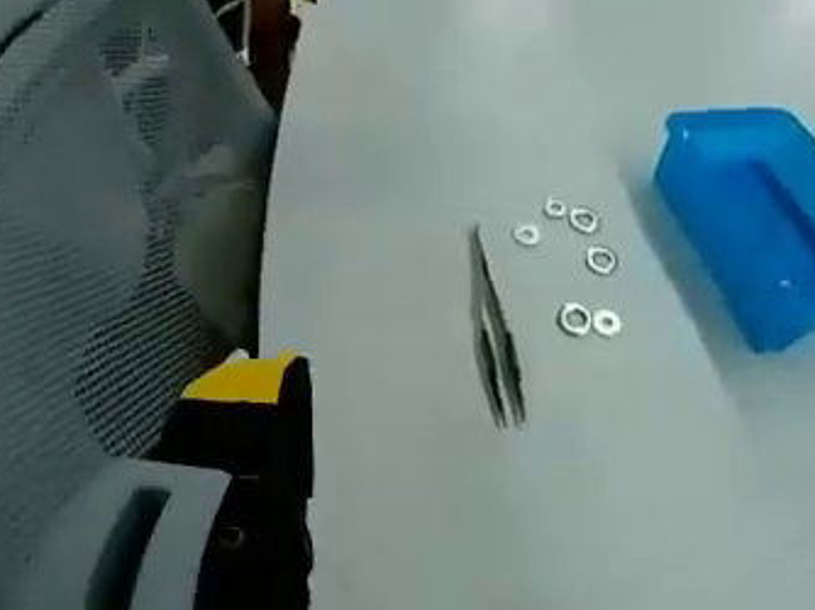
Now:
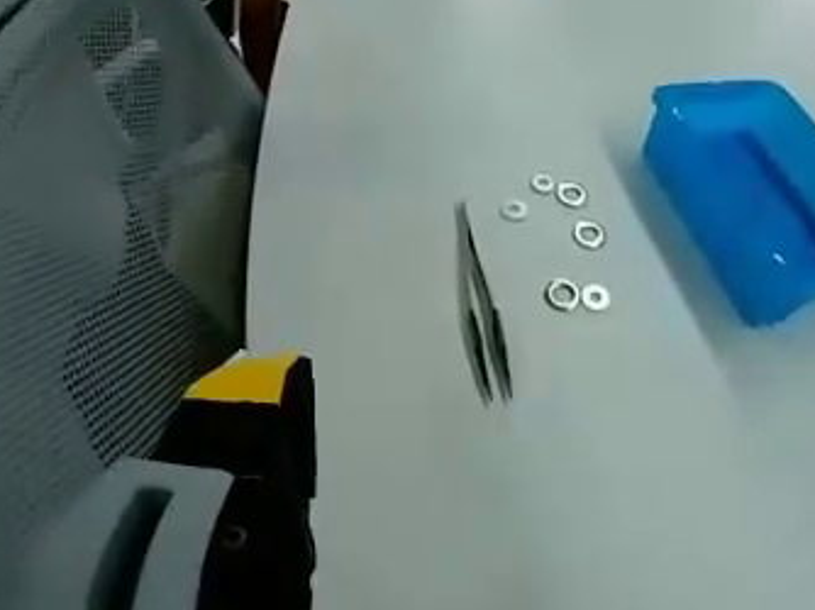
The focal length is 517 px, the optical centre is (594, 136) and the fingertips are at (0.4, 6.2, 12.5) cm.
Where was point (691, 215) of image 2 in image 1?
[702, 242]
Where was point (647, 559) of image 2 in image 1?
[652, 580]
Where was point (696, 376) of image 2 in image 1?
[704, 401]
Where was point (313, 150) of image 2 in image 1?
[326, 169]
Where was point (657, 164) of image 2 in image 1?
[669, 191]
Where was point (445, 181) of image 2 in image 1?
[457, 205]
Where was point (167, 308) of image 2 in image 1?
[181, 324]
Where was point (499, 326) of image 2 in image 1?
[512, 350]
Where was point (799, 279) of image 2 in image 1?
[807, 305]
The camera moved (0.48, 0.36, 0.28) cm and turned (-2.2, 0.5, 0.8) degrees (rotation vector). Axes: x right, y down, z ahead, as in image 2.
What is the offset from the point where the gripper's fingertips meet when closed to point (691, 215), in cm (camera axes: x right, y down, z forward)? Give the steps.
Match in image 1: (702, 242)
Lens distortion: small
Corrected for the turn = (702, 242) rotated by (2.2, -0.5, -0.8) degrees = (698, 220)
Parallax in x = 698 - 691 = 7 px, too small to triangulate
Estimated depth ≈ 32.5 cm
Right of the camera ≈ 6.2 cm
Down from the camera ≈ 5.1 cm
Offset = (right, down, depth) - fingertips = (6.2, 5.1, 32.5) - (0.4, 6.2, 12.5) = (5.8, -1.1, 20.0) cm
Would the fingertips close on that exact spot? no
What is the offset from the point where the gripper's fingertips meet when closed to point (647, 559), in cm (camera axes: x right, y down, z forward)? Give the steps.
Match in image 1: (652, 580)
Lens distortion: too large to triangulate
Estimated depth ≈ 17.0 cm
Right of the camera ≈ 2.4 cm
Down from the camera ≈ 18.7 cm
Offset = (right, down, depth) - fingertips = (2.4, 18.7, 17.0) - (0.4, 6.2, 12.5) = (2.0, 12.5, 4.5) cm
Would the fingertips close on that exact spot? no
